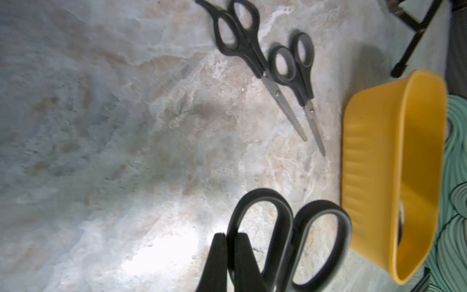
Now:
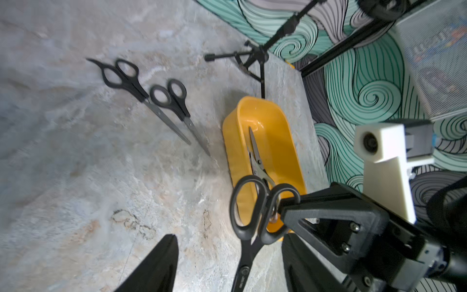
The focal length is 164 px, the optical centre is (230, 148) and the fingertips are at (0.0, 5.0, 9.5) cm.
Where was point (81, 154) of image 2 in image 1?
[192, 164]
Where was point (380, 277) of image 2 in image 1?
out of view
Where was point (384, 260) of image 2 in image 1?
out of view
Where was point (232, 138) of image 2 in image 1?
[369, 138]
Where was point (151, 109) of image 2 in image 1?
[268, 89]
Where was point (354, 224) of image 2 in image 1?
out of view
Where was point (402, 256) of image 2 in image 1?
out of view
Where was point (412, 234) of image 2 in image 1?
out of view
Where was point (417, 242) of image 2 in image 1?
out of view
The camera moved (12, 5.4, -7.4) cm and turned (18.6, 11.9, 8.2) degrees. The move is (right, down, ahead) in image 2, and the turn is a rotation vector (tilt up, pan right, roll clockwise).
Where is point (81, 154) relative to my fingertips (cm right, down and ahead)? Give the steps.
Match in image 1: (192, 164)
Lens distortion: small
Without the rotation = (192, 164) rotated by (-18.6, -11.9, -8.2) degrees = (155, 235)
Parallax in y = 235 − 154 = 81 px
Pixels from centre = 235 − 148 = 87 px
Depth = (focal length × move down − pixels from centre × move ahead) / parallax = (164 × 5.4 − 87 × (-7.4)) / 81 = (885.6 − (-643.8)) / 81 = 1529.4 / 81 = 18.9 cm
Right of the camera = (x − centre x) × depth / focal length = (81 − 230) × 18.9 / 164 = -17.2 cm
Down from the camera = (y − centre y) × depth / focal length = (154 − 148) × 18.9 / 164 = 0.7 cm
Offset = (right, down, depth) − fingertips = (-17.2, 0.7, 18.9) − (0.0, 5.0, 9.5) = (-17.2, -4.3, 9.4) cm
Would the fingertips close on that exact spot? no
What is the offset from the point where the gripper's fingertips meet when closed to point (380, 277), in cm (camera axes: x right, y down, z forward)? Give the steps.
Match in image 1: out of view, so can't triangulate
Depth ≈ 13.9 cm
Right of the camera ≈ 12.9 cm
Down from the camera ≈ 10.2 cm
Offset = (right, down, depth) − fingertips = (12.9, 10.2, 13.9) − (0.0, 5.0, 9.5) = (12.9, 5.2, 4.4) cm
Would the fingertips close on that exact spot? no
